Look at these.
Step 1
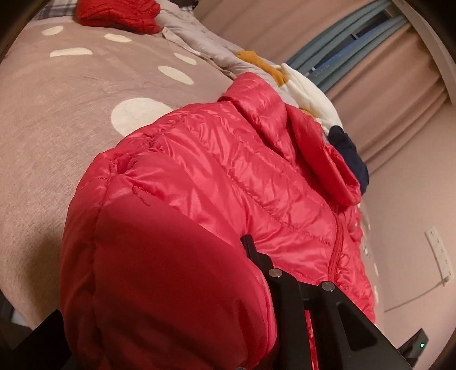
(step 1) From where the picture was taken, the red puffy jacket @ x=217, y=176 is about 10.6 cm away.
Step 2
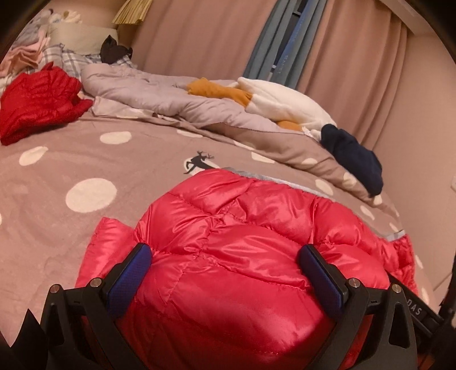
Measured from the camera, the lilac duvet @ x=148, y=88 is 53.8 cm away.
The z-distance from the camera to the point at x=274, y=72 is 98.8 cm.
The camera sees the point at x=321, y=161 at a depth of 45.1 cm.
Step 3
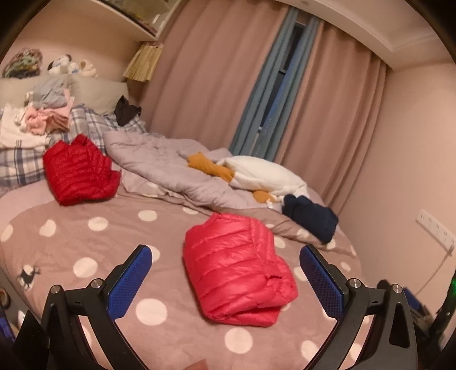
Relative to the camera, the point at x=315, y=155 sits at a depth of 137.2 cm.
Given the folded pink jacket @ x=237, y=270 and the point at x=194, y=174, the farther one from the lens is the point at x=194, y=174.
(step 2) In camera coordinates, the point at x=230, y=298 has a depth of 7.7 cm.
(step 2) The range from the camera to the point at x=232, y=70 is 101.2 cm.
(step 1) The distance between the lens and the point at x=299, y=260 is 11.5 cm.
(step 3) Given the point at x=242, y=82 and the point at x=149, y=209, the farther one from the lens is the point at x=242, y=82.
